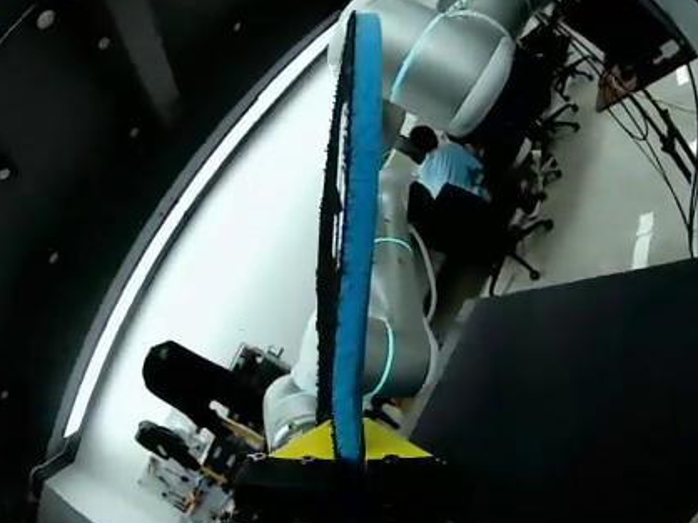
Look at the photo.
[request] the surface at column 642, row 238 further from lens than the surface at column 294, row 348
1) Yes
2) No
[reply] 2
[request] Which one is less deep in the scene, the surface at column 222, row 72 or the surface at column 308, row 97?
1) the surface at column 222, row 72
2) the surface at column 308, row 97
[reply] 1
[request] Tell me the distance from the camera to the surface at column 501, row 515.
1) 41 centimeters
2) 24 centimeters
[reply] 1
